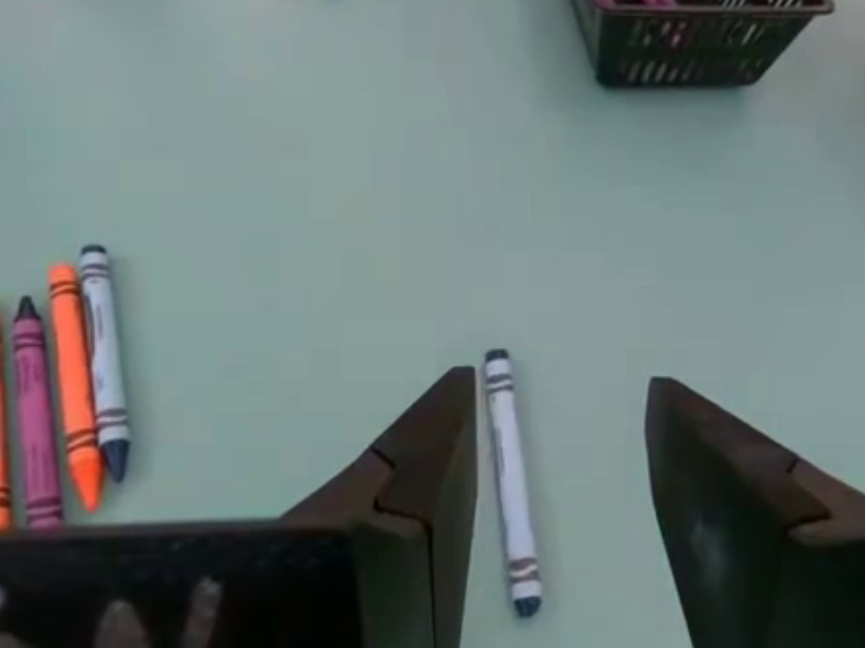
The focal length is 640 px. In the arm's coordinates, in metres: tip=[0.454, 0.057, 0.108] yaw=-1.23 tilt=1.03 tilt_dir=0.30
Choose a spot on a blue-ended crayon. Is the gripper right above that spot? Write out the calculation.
Blue-ended crayon: at (503, 463)
Spot straight below the gripper: (523, 554)
Error right in the image ≈ -0.006 m
Error up in the image ≈ 0.027 m
Image right, in the arm's axes = (cos(yaw), sin(yaw)) = (cos(-1.23), sin(-1.23)) = (0.334, -0.942)
Image up, in the arm's axes = (-sin(yaw), cos(yaw)) = (0.942, 0.334)
Move = error right · image right + error up · image up = -0.006 · (0.334, -0.942) + 0.027 · (0.942, 0.334) = (0.023, 0.015) m
New position = tip + move = (0.454, 0.057) + (0.023, 0.015) = (0.477, 0.072) m
Length of the move = √(0.023² + 0.015²) = 0.027 m
Lined up (within 0.02 m)? 0.027 ≥ 0.02, so no
